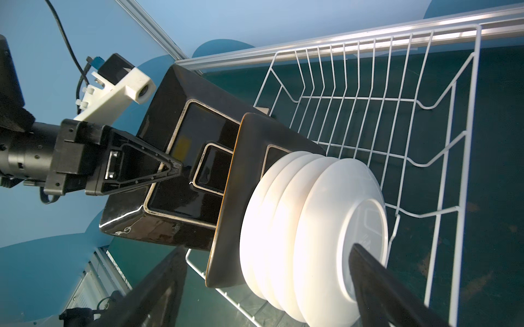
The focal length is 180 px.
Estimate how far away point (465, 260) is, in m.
0.247
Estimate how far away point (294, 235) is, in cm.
18.7
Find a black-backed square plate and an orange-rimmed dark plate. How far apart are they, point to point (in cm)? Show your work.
Black-backed square plate: at (170, 119), depth ≈ 23.3 cm
Orange-rimmed dark plate: at (255, 158), depth ≈ 22.7 cm
Offset across the image ≈ 11.8 cm
Depth offset = 23.3 - 22.7 = 0.6 cm
Straight-line distance = √(offset across the image² + depth offset²) = √(11.8² + 0.6²) = 11.8 cm
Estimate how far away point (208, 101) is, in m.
0.249
